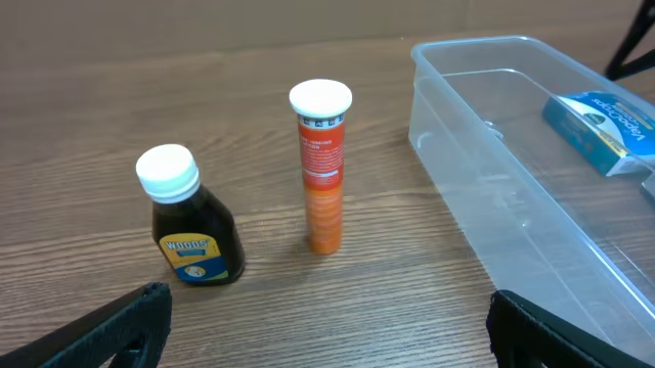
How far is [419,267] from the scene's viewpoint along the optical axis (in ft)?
0.85

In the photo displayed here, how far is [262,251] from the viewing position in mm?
271

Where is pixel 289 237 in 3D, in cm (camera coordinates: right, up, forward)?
(-3.3, -4.4, 28.1)

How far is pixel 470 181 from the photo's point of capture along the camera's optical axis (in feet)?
0.84

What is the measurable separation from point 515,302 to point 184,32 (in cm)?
59.3

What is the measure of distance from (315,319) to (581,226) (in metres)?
0.24

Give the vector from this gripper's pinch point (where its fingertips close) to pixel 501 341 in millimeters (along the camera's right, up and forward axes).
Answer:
(47, -8, -7)

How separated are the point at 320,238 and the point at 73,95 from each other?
0.43 m

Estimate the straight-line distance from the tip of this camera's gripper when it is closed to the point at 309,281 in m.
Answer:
0.16

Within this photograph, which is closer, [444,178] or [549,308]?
[549,308]

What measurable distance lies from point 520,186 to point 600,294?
6.7 centimetres

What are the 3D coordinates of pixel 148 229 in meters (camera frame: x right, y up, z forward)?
(-0.157, -0.039, 0.288)

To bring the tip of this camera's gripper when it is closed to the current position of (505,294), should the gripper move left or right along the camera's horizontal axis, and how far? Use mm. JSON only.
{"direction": "right", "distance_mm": 48}

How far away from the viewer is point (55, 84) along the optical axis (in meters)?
0.47

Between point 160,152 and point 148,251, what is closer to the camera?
point 160,152

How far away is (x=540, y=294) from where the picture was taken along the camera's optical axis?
0.674ft

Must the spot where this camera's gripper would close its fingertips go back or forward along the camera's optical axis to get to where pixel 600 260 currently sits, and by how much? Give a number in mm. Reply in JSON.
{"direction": "forward", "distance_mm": 59}

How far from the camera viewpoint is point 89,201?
311mm

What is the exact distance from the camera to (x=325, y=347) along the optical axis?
0.22 metres

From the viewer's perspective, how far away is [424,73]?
29.3cm

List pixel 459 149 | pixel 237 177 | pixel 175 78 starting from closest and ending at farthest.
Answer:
pixel 459 149, pixel 237 177, pixel 175 78

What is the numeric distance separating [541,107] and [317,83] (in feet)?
0.87

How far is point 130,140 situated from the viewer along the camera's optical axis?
378 millimetres

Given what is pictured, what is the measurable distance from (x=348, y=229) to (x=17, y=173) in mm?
346

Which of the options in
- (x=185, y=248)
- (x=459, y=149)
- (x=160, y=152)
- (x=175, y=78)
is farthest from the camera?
(x=175, y=78)

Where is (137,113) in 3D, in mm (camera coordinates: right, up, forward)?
(-242, 90, 417)

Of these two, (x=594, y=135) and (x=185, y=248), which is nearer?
(x=185, y=248)
